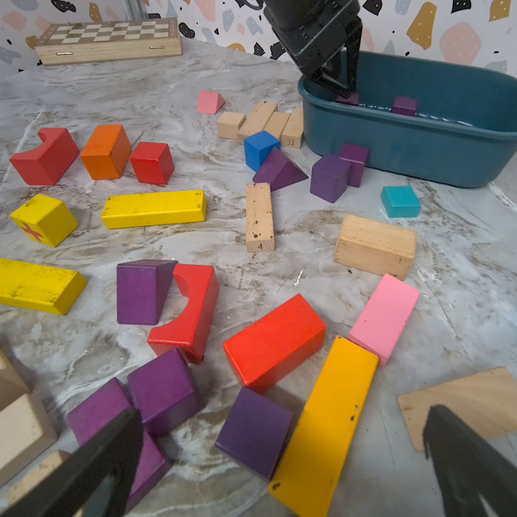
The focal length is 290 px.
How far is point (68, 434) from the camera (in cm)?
17.0
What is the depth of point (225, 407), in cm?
18.0
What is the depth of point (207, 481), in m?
0.16
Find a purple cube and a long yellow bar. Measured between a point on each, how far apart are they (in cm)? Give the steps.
Purple cube: at (255, 429), depth: about 14.7 cm
Long yellow bar: at (304, 481), depth: about 14.5 cm
Difference across the image: about 3.4 cm
Depth difference = 14.7 - 14.5 = 0.2 cm
Straight-line distance = sqrt(difference across the image^2 + depth difference^2) = sqrt(3.4^2 + 0.2^2) = 3.4 cm
